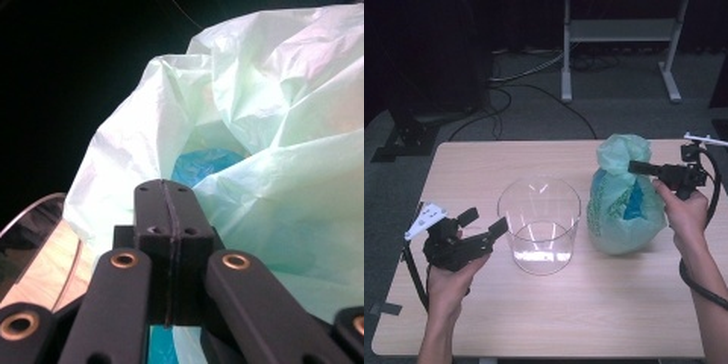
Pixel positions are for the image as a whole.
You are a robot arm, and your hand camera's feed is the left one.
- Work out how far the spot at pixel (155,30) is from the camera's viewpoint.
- Maybe 1.457 meters.
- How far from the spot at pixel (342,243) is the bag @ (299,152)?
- My estimate is 0.039 meters.
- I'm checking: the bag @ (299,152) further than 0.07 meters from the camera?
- yes
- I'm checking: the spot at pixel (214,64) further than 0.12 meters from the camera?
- yes
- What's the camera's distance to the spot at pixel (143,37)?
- Close to 1.416 meters.
